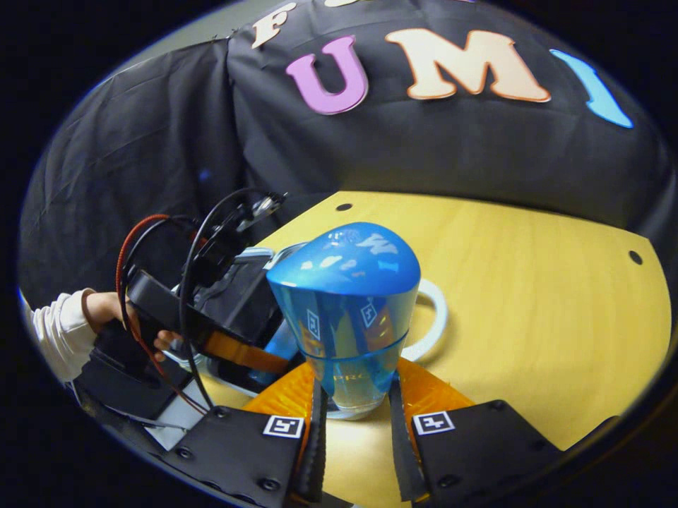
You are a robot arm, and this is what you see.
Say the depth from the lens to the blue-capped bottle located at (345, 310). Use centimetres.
I'd estimate 5.9 cm.
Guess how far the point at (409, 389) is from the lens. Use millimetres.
Roughly 90 mm from the viewpoint.
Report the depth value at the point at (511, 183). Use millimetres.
I'd say 464 mm.
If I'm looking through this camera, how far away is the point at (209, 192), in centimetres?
94.5 cm from the camera.
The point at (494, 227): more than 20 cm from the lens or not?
Yep
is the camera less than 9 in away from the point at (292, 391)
Yep
